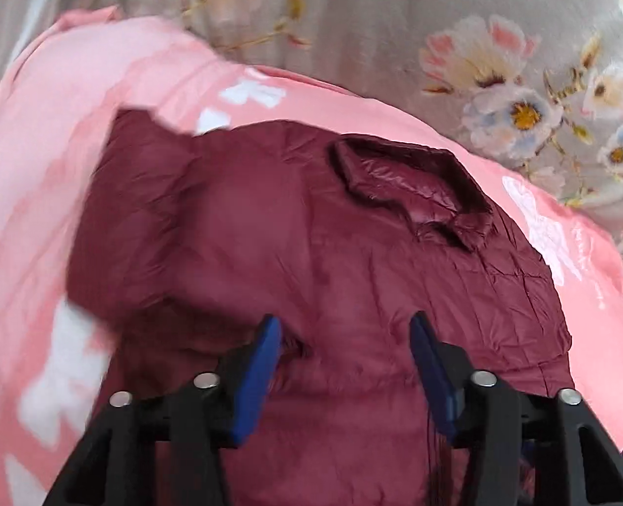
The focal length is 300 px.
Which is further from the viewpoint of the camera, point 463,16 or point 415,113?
point 415,113

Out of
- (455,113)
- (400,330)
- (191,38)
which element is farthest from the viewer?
(455,113)

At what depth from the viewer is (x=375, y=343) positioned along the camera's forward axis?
0.230 meters

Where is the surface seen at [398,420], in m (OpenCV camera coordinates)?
(0.060, 0.122, 0.191)

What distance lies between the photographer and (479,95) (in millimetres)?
423

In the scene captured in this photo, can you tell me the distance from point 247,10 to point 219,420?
534mm

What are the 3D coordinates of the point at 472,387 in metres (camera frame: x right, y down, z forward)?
(0.042, 0.037, 0.068)

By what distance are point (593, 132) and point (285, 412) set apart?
0.728 metres

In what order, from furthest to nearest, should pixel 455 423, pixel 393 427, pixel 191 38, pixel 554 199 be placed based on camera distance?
pixel 554 199
pixel 191 38
pixel 393 427
pixel 455 423

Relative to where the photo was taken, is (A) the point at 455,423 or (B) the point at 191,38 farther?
(B) the point at 191,38

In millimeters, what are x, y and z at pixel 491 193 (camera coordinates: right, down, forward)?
(323, -107, 476)

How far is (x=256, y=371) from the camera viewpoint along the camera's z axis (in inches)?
3.52

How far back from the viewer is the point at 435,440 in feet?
0.606

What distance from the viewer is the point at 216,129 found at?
336 mm

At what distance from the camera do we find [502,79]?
1.239 ft

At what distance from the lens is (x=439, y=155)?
14.94 inches

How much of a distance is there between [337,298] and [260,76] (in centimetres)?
41.4

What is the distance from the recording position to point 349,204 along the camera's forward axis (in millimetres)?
330

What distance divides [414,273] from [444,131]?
38.1 cm

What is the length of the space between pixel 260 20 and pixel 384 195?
360 mm

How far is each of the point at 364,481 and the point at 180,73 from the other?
49.7 centimetres

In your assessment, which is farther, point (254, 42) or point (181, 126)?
point (254, 42)

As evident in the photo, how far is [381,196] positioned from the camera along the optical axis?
0.340 meters
